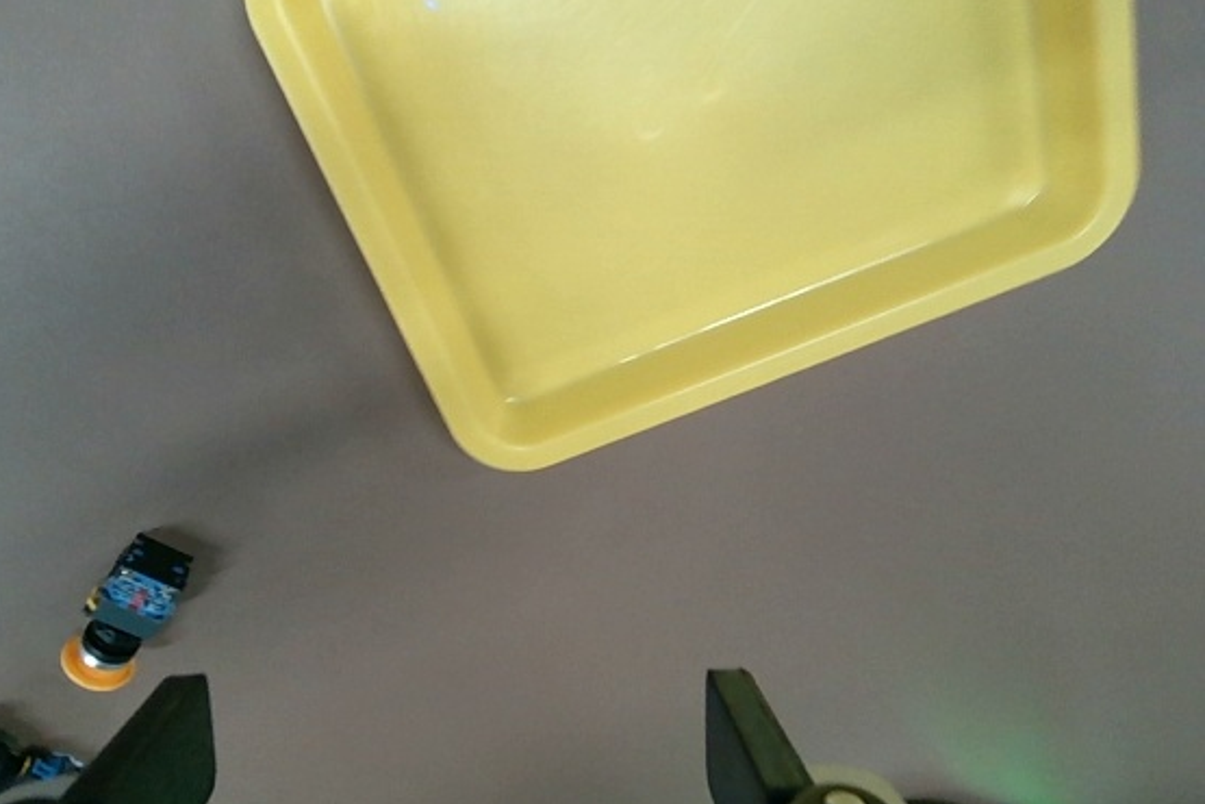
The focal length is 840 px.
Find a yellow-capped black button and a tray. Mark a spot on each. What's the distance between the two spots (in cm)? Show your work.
Yellow-capped black button: pixel (133, 613), depth: about 43.1 cm
Tray: pixel (728, 137), depth: about 37.9 cm
Gap in the image plane: about 37.2 cm
Depth gap = 43.1 - 37.9 = 5.2 cm
Straight-line distance = sqrt(gap in the image plane^2 + depth gap^2) = sqrt(37.2^2 + 5.2^2) = 37.6 cm
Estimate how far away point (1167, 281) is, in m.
0.425
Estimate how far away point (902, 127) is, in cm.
38.2
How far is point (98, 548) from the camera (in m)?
0.446
